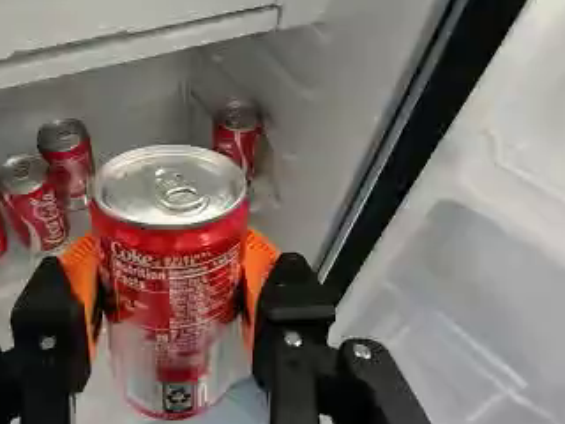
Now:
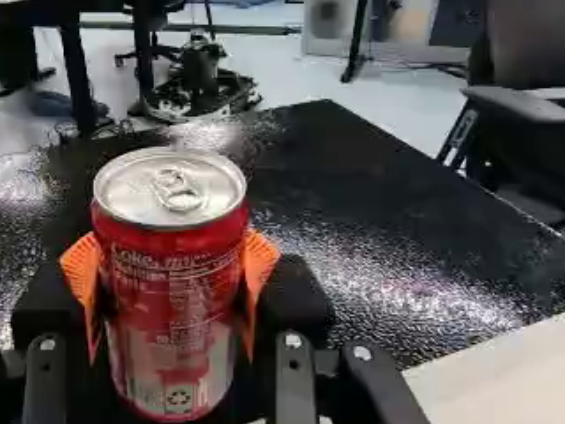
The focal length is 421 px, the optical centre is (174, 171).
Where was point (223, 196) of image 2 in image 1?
moved
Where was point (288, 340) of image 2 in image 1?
on the gripper
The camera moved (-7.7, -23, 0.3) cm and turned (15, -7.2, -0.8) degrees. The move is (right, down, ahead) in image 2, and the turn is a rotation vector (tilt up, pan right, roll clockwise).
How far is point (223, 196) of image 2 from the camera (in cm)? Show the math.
Same point in image 1: it moved, so can't triangulate
Estimated depth ~ 14.8 cm
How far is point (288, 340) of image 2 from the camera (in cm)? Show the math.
Same point in image 1: it moves with the camera, so can't triangulate
Estimated depth ~ 12.6 cm
